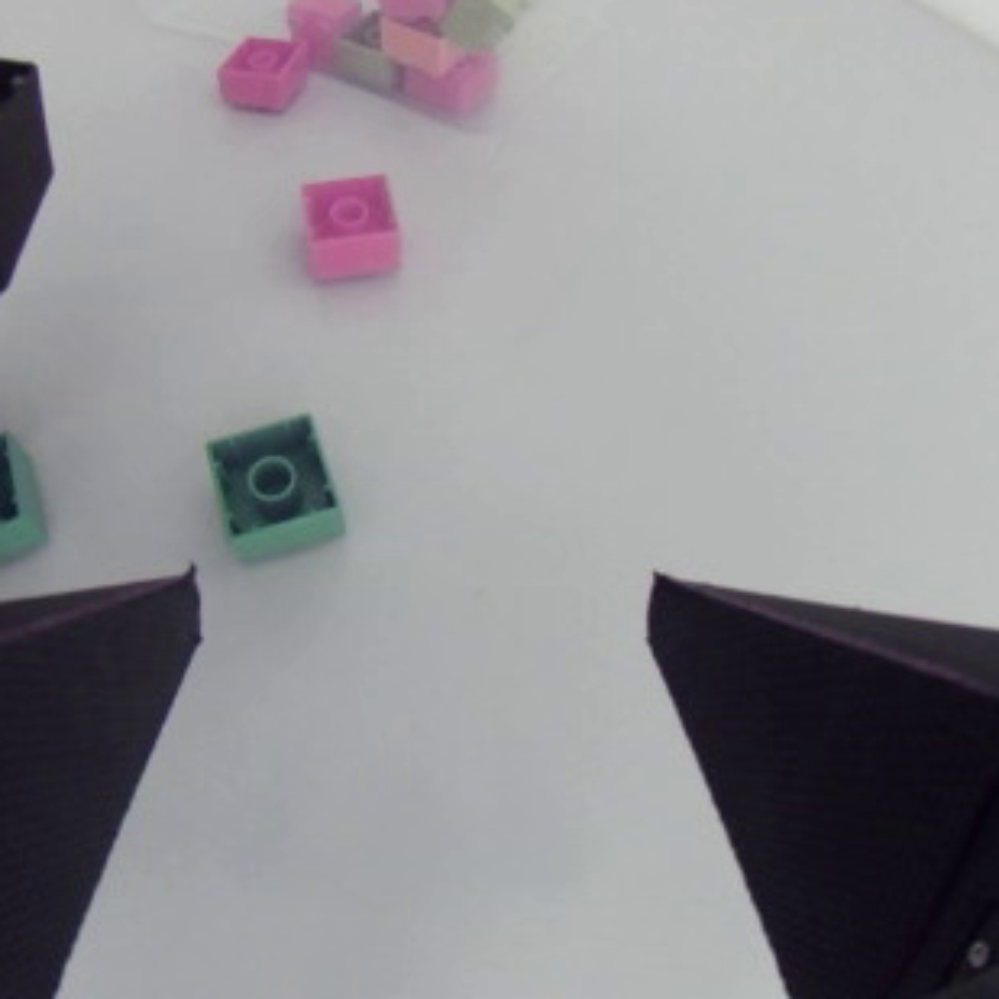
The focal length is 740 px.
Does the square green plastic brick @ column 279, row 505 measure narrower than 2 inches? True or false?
True
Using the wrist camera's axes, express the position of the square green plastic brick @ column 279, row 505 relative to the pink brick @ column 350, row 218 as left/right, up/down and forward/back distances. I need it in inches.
0.5 inches left, 3.7 inches down, 2.3 inches back
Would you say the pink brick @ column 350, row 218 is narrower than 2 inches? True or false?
True
